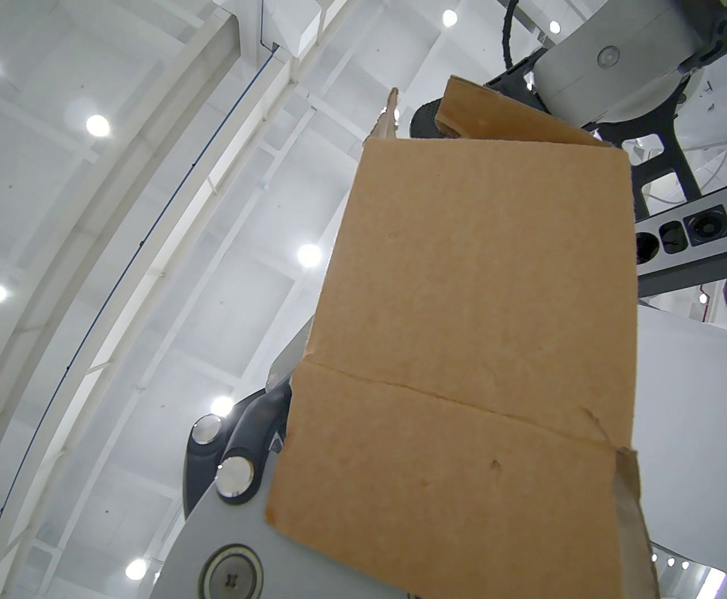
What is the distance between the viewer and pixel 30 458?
11.727ft
